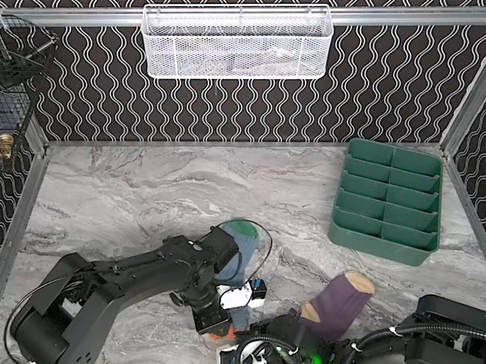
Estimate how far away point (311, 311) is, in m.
0.910
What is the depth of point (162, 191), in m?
1.130
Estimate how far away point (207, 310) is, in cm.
78.0
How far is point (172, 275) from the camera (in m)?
0.619
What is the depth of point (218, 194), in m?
1.118
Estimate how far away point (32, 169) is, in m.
1.236
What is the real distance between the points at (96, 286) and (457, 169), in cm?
112.1
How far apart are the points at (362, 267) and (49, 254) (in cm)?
73.2
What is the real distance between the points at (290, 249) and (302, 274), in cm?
7.1
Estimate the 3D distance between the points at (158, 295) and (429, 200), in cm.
74.0
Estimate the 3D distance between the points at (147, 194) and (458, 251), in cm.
77.4
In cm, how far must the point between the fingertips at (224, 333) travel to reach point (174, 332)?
10.5
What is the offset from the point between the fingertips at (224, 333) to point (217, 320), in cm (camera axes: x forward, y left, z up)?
-9.2, 1.2, 5.4
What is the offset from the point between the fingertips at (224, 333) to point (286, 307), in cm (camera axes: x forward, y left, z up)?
5.1, -13.4, 3.9
